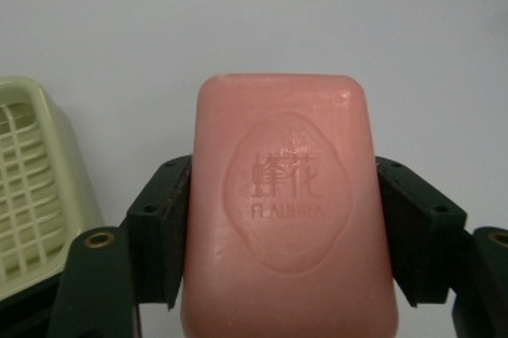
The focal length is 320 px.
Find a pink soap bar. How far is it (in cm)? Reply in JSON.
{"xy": [287, 267], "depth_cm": 7.4}
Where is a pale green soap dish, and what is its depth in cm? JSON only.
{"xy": [15, 204], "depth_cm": 16.1}
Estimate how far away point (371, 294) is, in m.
0.074
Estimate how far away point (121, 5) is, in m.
0.260
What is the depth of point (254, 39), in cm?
25.1
